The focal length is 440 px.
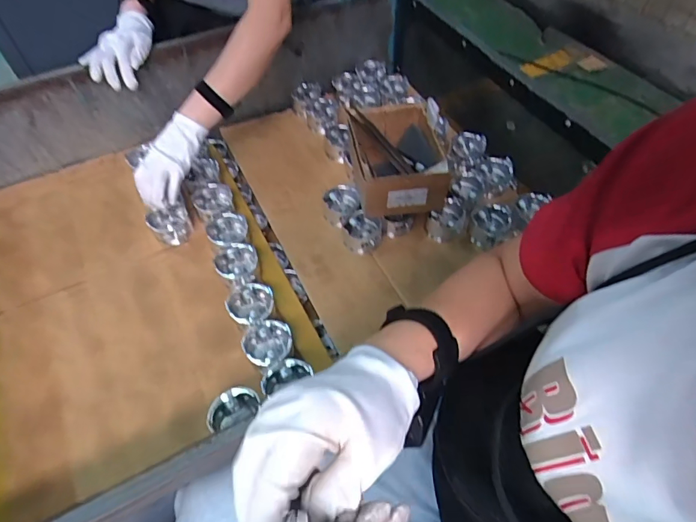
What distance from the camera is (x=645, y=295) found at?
0.23 meters

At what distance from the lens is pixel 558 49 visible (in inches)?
78.37

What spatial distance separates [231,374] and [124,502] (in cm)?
27.5

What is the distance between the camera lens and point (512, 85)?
2.605ft

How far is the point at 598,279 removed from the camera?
0.28 metres

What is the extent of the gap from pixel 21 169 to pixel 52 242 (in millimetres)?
181

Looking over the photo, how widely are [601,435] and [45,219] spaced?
0.96 meters

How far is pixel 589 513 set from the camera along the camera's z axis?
0.780 ft

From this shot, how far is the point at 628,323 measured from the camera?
0.23 metres

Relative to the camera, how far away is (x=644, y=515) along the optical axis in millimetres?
218

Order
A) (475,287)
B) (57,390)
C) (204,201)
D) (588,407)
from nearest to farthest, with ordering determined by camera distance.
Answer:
(588,407), (475,287), (57,390), (204,201)

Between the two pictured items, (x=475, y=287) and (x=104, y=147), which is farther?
(x=104, y=147)

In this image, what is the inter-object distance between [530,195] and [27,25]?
4.334 feet

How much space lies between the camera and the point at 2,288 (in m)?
0.74

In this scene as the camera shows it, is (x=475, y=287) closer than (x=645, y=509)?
No

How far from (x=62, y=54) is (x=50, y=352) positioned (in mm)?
940

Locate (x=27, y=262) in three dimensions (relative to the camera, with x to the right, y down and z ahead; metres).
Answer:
(-0.574, 0.003, 0.780)

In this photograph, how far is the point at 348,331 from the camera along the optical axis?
0.72m

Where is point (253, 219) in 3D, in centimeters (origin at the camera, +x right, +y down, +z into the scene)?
(-18.9, -8.3, 87.7)

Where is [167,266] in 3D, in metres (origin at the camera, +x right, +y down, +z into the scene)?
(-0.327, 0.009, 0.793)

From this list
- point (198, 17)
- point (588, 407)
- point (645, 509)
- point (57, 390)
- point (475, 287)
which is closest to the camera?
point (645, 509)

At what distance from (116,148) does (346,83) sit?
1.760 feet

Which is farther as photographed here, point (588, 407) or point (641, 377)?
point (588, 407)
